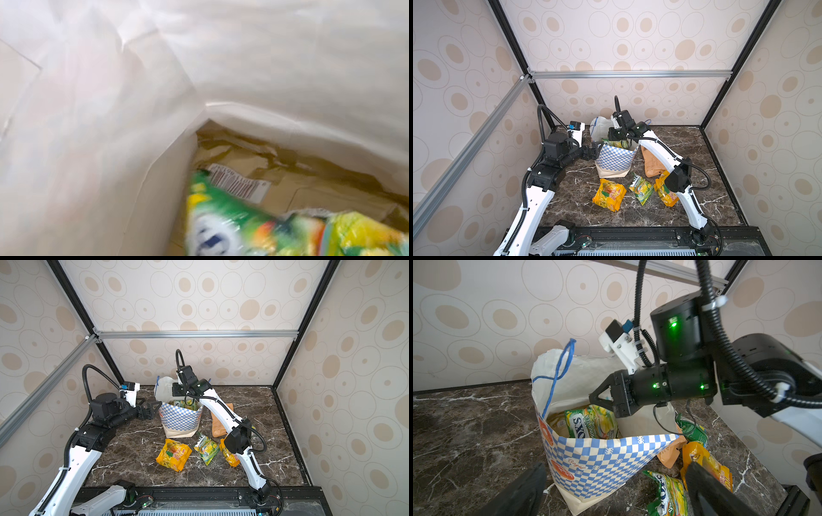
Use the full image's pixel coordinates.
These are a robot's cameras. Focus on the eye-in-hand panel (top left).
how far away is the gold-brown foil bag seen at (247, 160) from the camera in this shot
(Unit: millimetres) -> 288
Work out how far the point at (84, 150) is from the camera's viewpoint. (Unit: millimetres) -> 188
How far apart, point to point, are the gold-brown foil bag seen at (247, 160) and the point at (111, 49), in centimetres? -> 16.8
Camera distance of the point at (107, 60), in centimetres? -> 16.1
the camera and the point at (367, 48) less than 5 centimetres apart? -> no
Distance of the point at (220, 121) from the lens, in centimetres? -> 29.4
